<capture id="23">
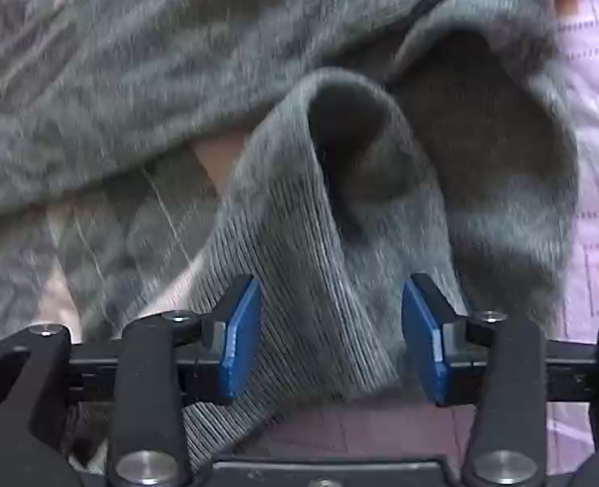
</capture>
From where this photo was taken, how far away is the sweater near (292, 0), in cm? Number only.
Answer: 20.8
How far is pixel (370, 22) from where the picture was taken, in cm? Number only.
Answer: 18.1
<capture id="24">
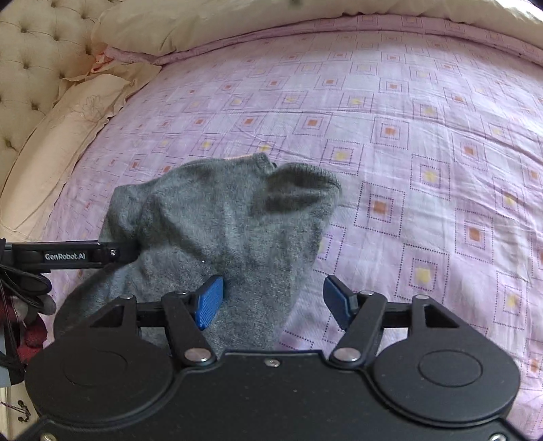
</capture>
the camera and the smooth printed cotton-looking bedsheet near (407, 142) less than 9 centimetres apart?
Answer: No.
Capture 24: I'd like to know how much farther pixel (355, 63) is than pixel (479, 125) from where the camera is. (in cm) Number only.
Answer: 10.2
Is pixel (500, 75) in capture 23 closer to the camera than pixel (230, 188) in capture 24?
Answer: Yes.
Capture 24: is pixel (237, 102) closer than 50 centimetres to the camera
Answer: Yes.
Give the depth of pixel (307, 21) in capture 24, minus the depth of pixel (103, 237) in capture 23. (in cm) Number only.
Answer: 7.8
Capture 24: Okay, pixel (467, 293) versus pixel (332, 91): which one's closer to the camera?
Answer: pixel (467, 293)
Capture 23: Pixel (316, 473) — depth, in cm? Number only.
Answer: 6.1
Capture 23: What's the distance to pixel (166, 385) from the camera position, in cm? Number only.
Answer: 7.9
